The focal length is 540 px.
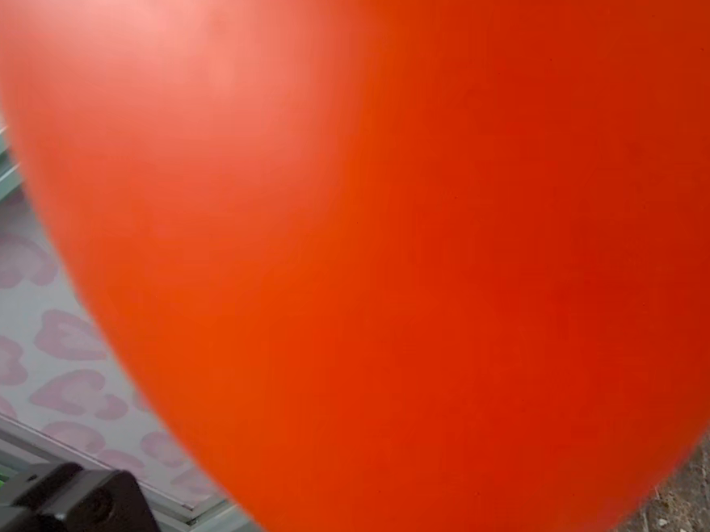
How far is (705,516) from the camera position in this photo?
0.34 meters

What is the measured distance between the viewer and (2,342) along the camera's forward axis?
1.746 ft

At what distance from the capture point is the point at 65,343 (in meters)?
0.54

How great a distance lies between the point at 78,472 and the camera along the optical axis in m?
0.15
